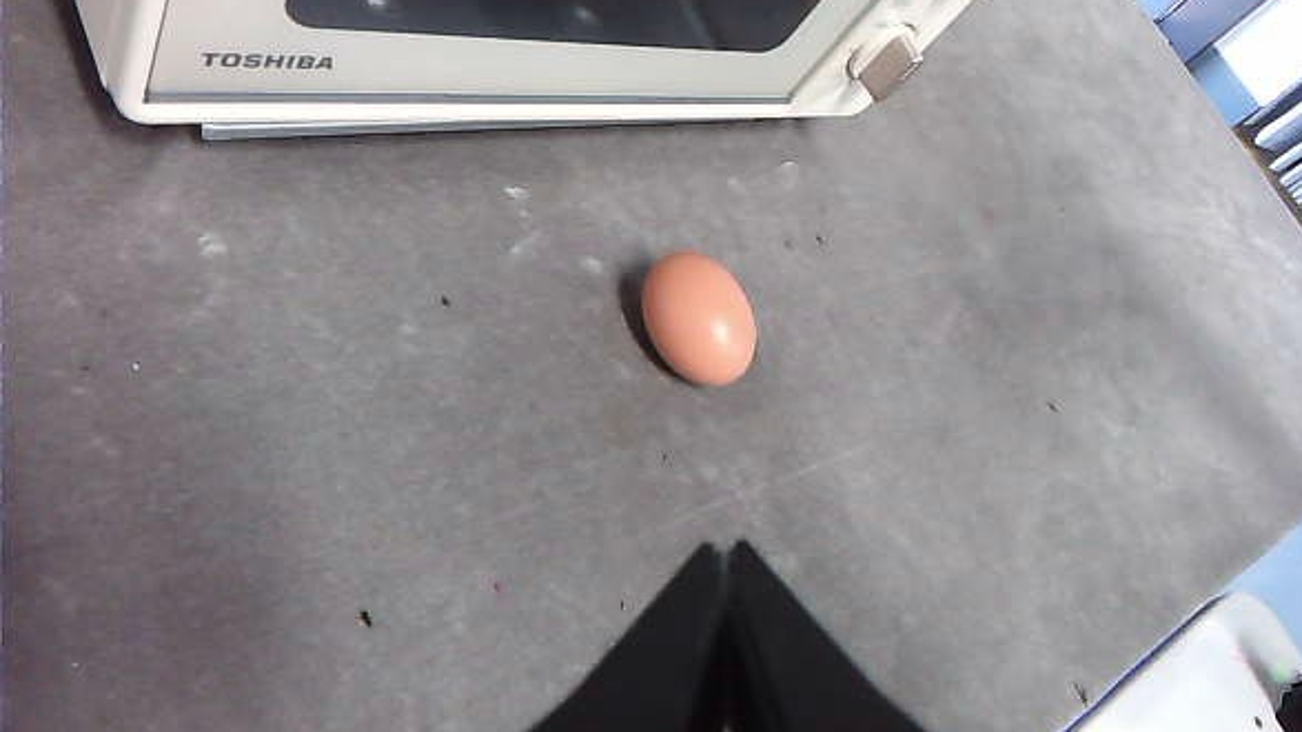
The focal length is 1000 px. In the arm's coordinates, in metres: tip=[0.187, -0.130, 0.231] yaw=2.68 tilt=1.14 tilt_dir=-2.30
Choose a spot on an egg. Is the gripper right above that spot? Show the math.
Egg: pixel (699, 320)
Spot straight below the gripper: below the picture
Error right in the picture ≈ 0.083 m
Error up in the picture ≈ 0.208 m
Picture right, in the arm's axes = (cos(yaw), sin(yaw)) = (cos(2.68), sin(2.68)) = (-0.895, 0.445)
Picture up, in the arm's axes = (-sin(yaw), cos(yaw)) = (-0.445, -0.895)
Move = error right × picture right + error up × picture up = 0.083 × (-0.895, 0.445) + 0.208 × (-0.445, -0.895) = (-0.167, -0.149) m
Goal = tip + move = (0.187, -0.130) + (-0.167, -0.149) = (0.020, -0.279) m
Distance to move = √((-0.167)² + (-0.149)²) = 0.224 m
Lined up (within 0.02 m)? 0.224 ≥ 0.02, so no
